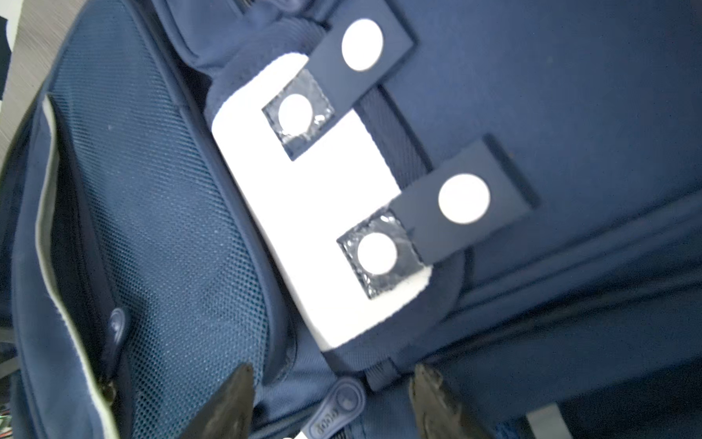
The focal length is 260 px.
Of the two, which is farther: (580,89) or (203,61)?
(203,61)

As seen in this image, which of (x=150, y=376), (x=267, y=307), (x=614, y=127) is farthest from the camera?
(x=150, y=376)

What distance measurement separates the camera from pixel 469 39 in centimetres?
8.9

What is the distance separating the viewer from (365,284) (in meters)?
0.104

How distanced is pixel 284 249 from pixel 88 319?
142 mm

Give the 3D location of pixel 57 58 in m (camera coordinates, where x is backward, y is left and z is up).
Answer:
(-0.175, 0.206, 0.106)

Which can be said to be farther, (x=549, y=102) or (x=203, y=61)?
(x=203, y=61)

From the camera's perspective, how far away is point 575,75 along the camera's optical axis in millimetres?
81

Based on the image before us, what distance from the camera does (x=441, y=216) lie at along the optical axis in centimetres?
9.0

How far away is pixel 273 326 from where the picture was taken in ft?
0.360

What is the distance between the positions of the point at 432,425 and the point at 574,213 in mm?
72

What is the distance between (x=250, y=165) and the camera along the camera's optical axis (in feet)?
0.387

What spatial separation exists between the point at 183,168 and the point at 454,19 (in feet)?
0.429

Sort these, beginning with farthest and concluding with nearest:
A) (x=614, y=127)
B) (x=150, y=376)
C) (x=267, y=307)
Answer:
(x=150, y=376) → (x=267, y=307) → (x=614, y=127)

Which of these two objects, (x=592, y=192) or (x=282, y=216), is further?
(x=282, y=216)

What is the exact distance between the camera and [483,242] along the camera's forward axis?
0.091m

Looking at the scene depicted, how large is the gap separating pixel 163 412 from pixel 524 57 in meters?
0.208

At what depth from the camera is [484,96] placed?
0.289ft

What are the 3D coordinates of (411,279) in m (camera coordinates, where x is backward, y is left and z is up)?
(-0.098, -0.022, -0.021)

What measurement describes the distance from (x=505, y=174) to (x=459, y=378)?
7.1 cm

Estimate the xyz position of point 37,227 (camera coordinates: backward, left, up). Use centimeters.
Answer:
(-15.3, 19.6, -0.4)

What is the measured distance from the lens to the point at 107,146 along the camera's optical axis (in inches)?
5.98

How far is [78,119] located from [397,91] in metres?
0.206
